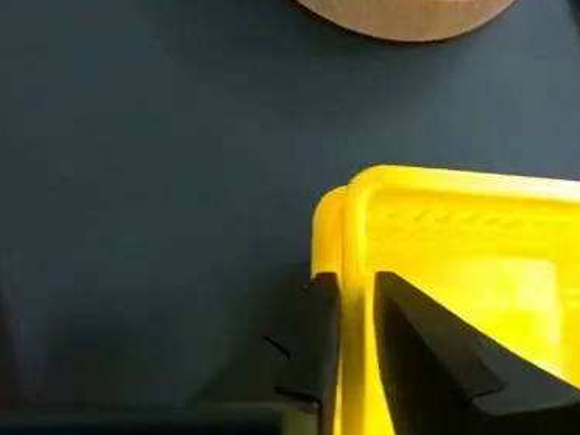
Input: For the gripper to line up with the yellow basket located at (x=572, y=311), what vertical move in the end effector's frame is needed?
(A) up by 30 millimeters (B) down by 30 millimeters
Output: B
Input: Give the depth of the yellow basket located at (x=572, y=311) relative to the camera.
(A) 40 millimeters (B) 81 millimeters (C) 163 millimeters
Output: C
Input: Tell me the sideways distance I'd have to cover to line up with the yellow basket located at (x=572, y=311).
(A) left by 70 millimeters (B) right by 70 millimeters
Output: B
